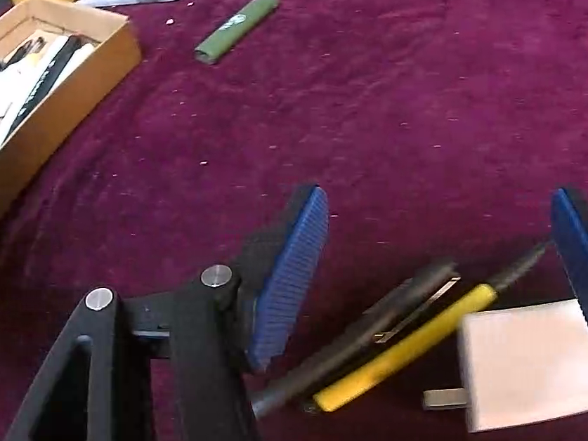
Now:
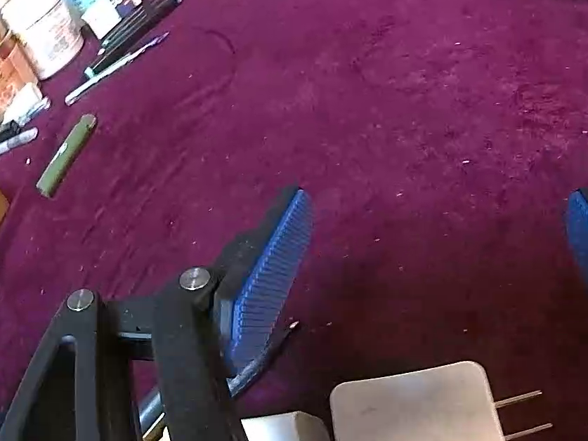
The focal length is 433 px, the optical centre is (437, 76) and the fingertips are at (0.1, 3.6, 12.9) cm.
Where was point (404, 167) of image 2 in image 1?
out of view
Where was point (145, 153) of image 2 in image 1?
[353, 50]
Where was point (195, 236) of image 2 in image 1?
[439, 144]
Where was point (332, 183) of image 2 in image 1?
[576, 125]
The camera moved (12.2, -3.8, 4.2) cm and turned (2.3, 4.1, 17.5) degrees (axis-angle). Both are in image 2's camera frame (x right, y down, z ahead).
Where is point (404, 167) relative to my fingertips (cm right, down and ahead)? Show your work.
Same point in image 1: out of view, so can't triangulate
Depth ≈ 20.8 cm
Right of the camera = (x − centre x) × depth ÷ focal length = (404 − 437) × 20.8 ÷ 433 = -1.6 cm
Down from the camera = (y − centre y) × depth ÷ focal length = (167 − 76) × 20.8 ÷ 433 = 4.4 cm
From the fingertips = (right, down, depth) − fingertips = (-1.6, 4.4, 20.8) − (0.1, 3.6, 12.9) = (-1.7, 0.8, 7.9) cm
Between the fingers? no
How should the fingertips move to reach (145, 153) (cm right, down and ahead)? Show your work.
Same point in image 1: (353, 50)
Lens distortion: too large to triangulate
Depth ≈ 24.2 cm
Right of the camera ≈ -19.8 cm
Down from the camera ≈ 5.3 cm
From the fingertips = (right, down, depth) − fingertips = (-19.8, 5.3, 24.2) − (0.1, 3.6, 12.9) = (-19.9, 1.7, 11.3) cm
Between the fingers? no
